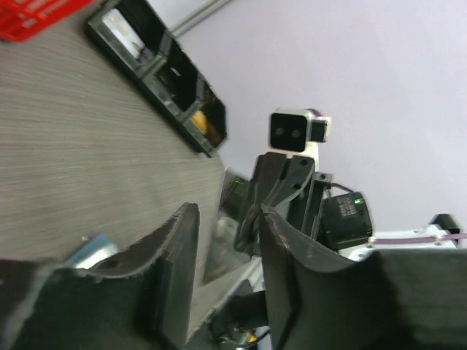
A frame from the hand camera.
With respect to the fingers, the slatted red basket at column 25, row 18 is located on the left.
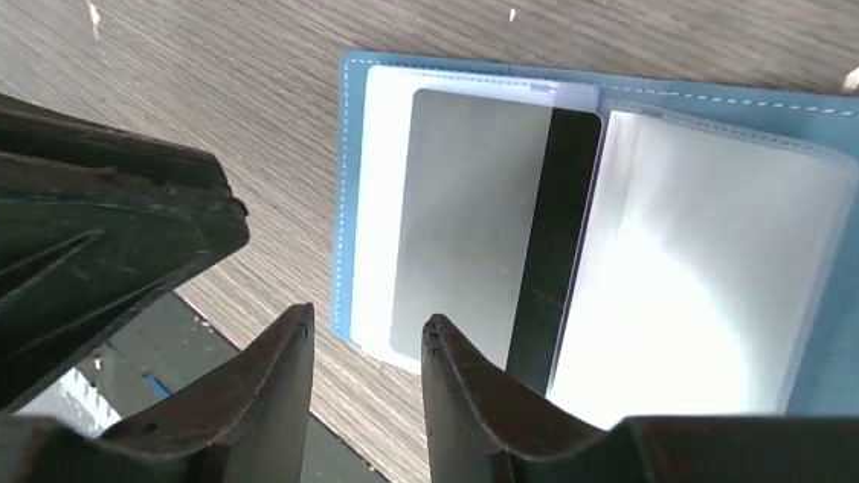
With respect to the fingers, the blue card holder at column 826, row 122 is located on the right.
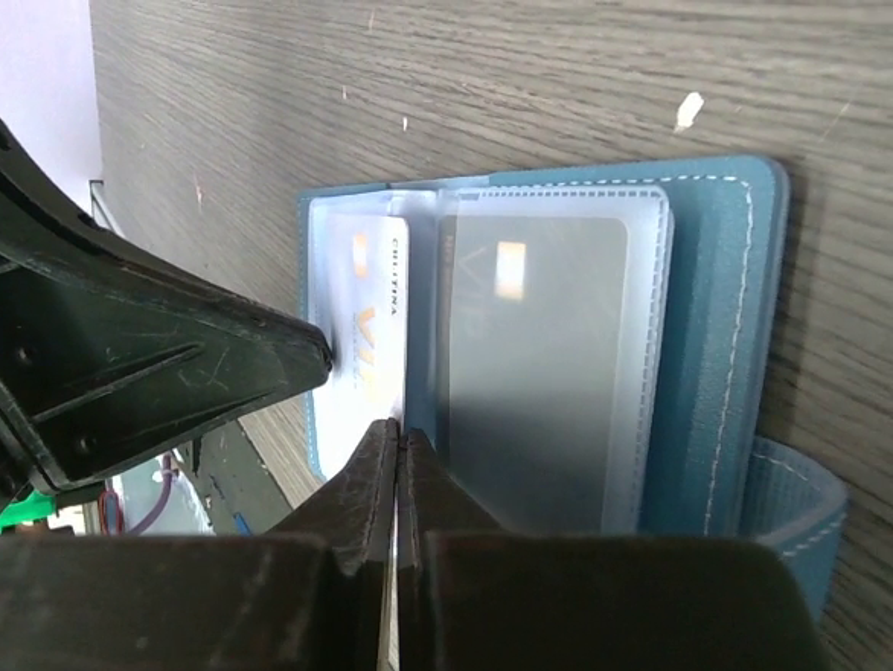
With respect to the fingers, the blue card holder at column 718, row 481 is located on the right.
